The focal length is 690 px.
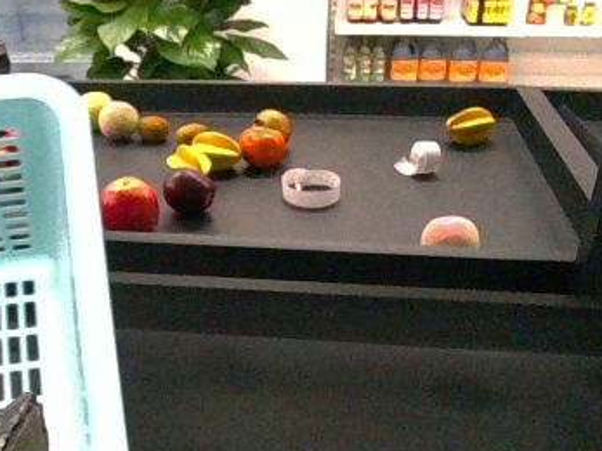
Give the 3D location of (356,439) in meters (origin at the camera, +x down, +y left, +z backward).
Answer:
(0.212, -0.054, -0.678)

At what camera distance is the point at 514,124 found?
1433 millimetres

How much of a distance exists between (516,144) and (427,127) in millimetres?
184

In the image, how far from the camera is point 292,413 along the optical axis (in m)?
0.71

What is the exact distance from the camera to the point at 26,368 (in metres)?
0.46

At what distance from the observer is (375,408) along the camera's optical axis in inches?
28.19

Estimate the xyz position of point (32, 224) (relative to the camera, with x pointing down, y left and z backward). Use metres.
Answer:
(-0.001, 0.189, -0.475)

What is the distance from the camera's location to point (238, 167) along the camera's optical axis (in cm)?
127.0

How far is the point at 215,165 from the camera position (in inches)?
48.88

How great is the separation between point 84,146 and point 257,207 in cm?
78.2

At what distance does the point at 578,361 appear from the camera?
78.5cm

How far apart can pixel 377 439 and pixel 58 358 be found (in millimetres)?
347

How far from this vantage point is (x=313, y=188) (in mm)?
1164

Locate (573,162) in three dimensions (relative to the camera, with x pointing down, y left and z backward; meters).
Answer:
(-0.098, -0.425, -1.112)

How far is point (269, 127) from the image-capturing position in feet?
4.32

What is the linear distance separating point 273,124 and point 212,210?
275mm
